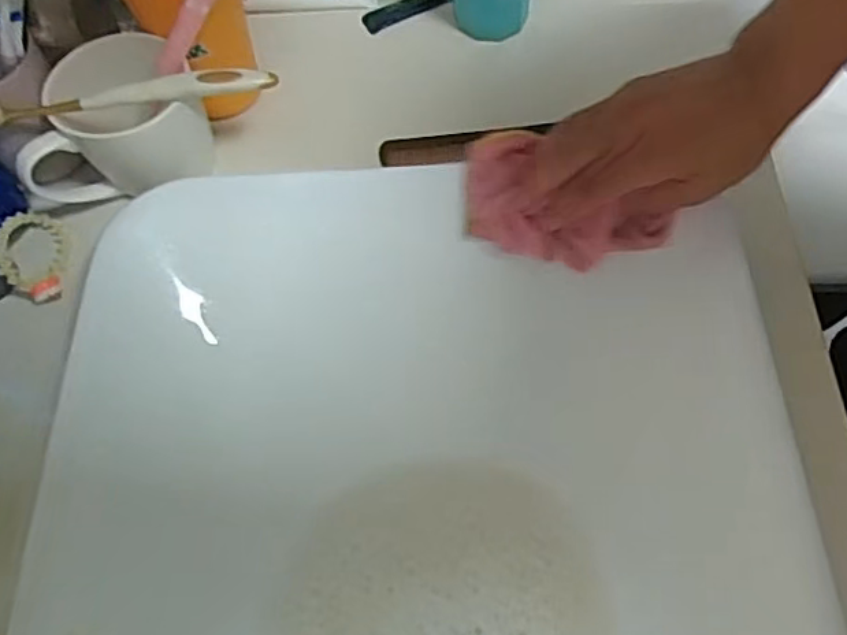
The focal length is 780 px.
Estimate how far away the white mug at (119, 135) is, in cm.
52.1
